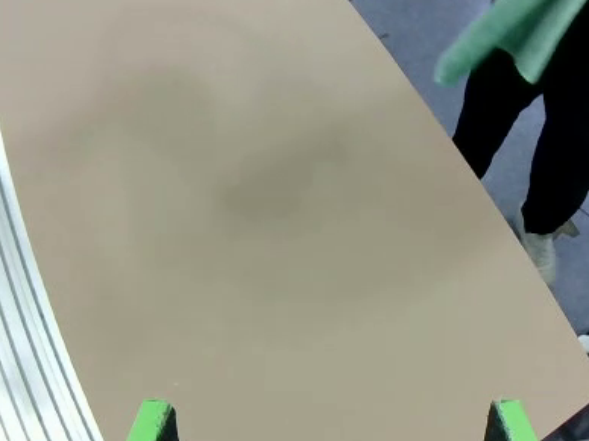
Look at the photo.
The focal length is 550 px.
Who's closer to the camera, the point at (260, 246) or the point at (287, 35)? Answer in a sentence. I'd say the point at (260, 246).
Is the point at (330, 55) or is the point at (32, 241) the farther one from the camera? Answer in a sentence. That would be the point at (330, 55).
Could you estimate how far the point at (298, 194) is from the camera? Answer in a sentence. The camera is 72.1cm from the point at (298, 194).
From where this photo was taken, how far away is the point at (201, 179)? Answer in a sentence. The depth is 71.6cm.
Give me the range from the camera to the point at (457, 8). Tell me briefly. 224.9cm.
